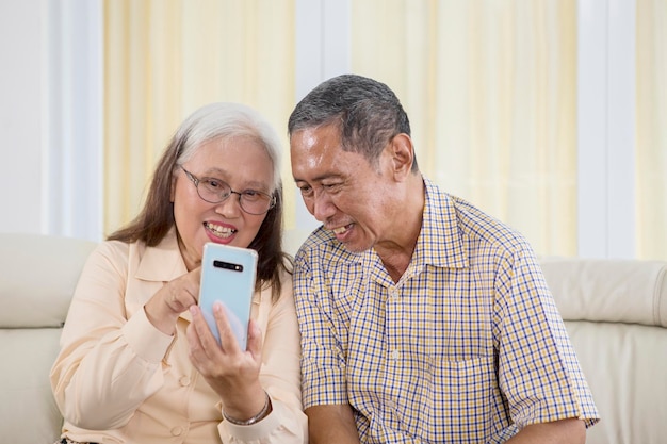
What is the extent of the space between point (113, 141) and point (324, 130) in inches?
87.2

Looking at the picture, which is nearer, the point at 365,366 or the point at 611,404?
the point at 365,366

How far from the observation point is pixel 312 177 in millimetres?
1532

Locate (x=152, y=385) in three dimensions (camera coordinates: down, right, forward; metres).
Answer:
(0.32, -0.35, 1.46)

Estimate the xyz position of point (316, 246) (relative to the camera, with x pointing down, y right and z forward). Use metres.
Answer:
(0.06, -0.04, 1.81)

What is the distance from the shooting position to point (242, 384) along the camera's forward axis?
138cm

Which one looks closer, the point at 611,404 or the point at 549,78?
the point at 611,404

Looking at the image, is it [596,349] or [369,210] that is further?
[596,349]

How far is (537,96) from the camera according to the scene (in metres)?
3.27

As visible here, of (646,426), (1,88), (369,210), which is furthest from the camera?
(1,88)

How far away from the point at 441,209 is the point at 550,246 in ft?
5.62

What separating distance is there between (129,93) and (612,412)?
2.52 meters

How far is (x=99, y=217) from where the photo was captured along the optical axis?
349cm

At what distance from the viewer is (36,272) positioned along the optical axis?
2.03m

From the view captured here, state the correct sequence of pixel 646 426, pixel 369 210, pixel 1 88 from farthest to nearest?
1. pixel 1 88
2. pixel 646 426
3. pixel 369 210

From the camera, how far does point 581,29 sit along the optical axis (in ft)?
10.6

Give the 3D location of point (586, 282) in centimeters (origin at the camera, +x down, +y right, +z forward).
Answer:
(17, 70, 208)

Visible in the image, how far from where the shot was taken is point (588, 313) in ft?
6.77

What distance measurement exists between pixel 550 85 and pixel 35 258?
2233 mm

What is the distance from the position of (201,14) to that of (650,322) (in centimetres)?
239

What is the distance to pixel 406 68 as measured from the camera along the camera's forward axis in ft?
10.9

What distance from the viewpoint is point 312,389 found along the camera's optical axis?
1.65 m

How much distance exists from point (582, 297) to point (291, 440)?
3.22 feet
